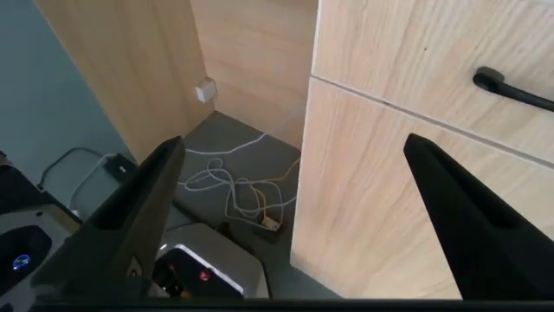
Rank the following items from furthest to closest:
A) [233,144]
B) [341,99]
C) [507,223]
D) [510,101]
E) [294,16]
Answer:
[233,144] > [294,16] > [341,99] > [510,101] > [507,223]

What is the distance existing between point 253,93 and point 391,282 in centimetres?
89.7

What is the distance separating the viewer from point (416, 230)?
18.95 inches

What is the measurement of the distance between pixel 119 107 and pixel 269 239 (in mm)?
742

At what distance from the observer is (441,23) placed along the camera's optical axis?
0.244 metres

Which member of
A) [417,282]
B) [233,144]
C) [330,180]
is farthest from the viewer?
[233,144]

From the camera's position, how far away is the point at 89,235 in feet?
0.228

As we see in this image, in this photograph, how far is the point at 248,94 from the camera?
127.4 cm

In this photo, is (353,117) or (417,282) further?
(417,282)

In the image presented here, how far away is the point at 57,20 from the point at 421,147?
3.222ft

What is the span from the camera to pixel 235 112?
1.423 m

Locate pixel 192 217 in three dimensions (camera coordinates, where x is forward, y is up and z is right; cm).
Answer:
(119.3, -25.6, -34.7)

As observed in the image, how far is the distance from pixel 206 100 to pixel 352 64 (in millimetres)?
1122

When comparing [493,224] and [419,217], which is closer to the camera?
[493,224]

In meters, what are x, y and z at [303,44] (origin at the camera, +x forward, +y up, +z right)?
(0.948, 0.373, 0.092)

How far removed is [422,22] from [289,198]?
0.991 m

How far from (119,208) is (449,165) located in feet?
0.354

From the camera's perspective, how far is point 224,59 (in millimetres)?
1199

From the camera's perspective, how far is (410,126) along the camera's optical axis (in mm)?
335

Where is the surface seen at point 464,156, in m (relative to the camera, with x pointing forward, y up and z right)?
(0.327, 0.000, 0.217)

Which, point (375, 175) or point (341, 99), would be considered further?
point (375, 175)

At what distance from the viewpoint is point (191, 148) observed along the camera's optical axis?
1.365 m

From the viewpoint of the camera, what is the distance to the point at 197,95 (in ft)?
4.374
